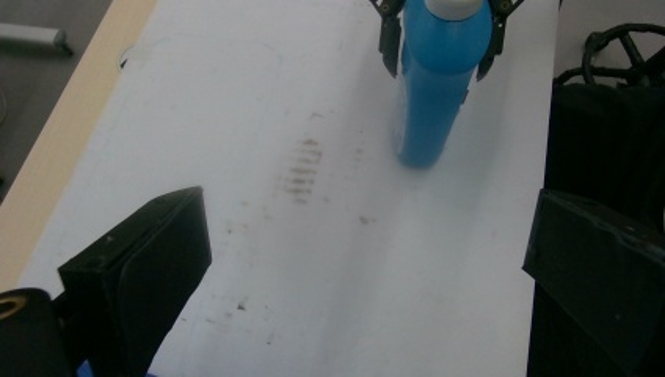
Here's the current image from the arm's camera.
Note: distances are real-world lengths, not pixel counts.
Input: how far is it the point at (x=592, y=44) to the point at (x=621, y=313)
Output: The point at (x=592, y=44) and the point at (x=621, y=313) sit about 1.24 meters from each other.
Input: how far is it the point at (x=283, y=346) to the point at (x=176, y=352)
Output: The point at (x=283, y=346) and the point at (x=176, y=352) sit about 0.10 meters from each other.
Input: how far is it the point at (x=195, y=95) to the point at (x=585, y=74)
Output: The point at (x=195, y=95) and the point at (x=585, y=74) sit about 1.02 meters from each other.
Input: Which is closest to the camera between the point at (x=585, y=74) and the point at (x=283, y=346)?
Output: Looking at the point at (x=585, y=74) and the point at (x=283, y=346), what sits nearer the lens is the point at (x=283, y=346).
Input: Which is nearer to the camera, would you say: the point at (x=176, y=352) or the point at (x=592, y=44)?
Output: Of the two, the point at (x=176, y=352) and the point at (x=592, y=44), the one nearest the camera is the point at (x=176, y=352).
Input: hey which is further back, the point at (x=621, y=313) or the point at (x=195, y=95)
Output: Checking the point at (x=621, y=313) against the point at (x=195, y=95), the farther from the camera turns out to be the point at (x=195, y=95).
